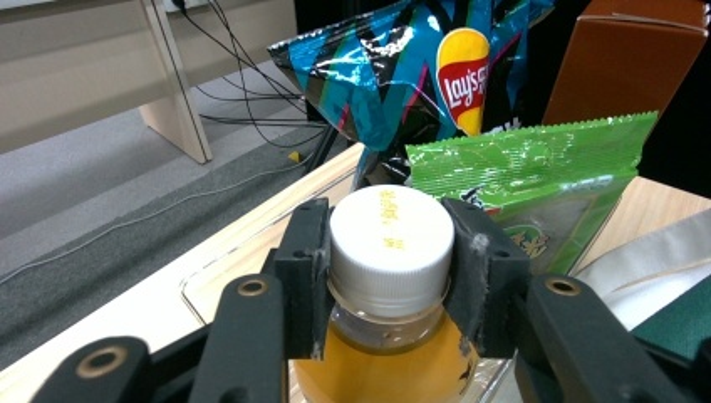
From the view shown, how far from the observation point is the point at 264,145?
1695 mm

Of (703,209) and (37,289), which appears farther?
(37,289)

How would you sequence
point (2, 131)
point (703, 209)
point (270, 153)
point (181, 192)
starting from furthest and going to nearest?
point (270, 153) > point (181, 192) > point (2, 131) > point (703, 209)

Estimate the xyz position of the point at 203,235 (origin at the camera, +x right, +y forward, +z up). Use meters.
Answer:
(-0.531, 1.271, -0.120)

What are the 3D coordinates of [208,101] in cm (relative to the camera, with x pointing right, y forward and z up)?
(-82.4, 203.8, 56.2)

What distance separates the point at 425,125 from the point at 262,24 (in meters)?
1.531

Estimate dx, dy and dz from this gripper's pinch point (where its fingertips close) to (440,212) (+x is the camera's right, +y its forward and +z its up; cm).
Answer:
(1.2, -2.2, 0.5)

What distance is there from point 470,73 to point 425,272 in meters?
0.141

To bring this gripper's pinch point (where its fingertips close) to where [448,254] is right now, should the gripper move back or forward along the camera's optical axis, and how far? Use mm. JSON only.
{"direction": "back", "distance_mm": 31}

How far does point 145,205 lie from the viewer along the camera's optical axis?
1385 mm

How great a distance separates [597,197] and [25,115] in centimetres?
141.4

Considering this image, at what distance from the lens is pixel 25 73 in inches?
40.05

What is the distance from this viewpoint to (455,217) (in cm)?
9.3

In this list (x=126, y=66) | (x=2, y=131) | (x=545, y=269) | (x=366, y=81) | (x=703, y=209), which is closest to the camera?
(x=366, y=81)

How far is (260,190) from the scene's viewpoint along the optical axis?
144.4 cm

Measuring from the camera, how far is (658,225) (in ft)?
1.085

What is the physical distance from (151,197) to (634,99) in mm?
1562

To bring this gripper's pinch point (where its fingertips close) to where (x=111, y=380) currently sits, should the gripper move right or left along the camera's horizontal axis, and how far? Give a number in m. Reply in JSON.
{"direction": "left", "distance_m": 0.043}

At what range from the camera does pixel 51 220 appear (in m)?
1.327

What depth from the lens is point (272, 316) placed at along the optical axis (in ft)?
0.200

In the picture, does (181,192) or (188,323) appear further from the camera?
(181,192)

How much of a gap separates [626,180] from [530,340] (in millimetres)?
145

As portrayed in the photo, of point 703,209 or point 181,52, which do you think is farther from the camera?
point 181,52

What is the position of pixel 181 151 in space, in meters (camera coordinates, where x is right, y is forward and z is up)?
(-0.797, 1.666, 0.228)

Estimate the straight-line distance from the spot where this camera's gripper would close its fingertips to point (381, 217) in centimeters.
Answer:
2.4

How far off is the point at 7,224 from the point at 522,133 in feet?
5.829

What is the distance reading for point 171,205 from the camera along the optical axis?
1383 mm
